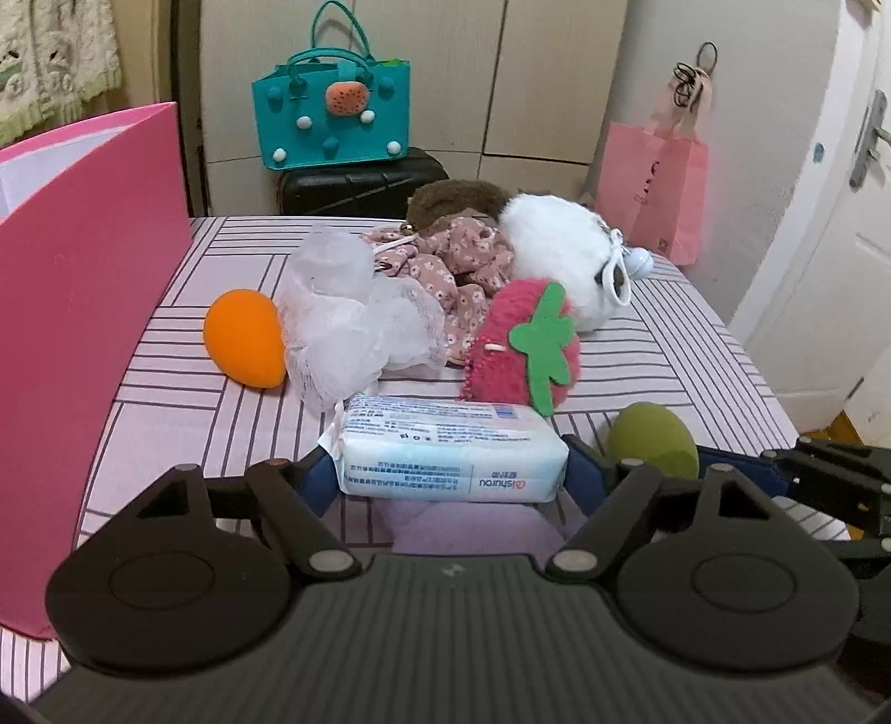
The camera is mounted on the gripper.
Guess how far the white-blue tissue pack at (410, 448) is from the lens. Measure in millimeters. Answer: 124 millimeters
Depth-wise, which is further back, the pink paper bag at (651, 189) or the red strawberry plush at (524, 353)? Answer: the pink paper bag
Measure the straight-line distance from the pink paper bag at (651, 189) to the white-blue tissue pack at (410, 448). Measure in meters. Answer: 0.861 meters
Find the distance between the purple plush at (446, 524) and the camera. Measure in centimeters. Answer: 12.1 centimeters
